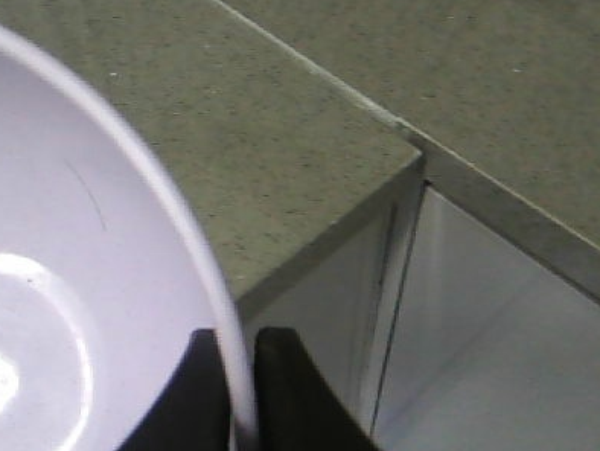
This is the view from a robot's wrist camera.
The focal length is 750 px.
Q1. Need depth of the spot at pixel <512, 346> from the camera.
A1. I'd estimate 24.0 in.

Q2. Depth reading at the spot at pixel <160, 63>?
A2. 23.0 in, roughly.

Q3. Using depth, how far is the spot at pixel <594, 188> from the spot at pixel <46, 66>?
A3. roughly 17.3 in

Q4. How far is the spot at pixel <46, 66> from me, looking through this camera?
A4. Looks like 4.7 in.

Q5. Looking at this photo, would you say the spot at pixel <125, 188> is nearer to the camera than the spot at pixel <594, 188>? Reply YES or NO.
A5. YES.

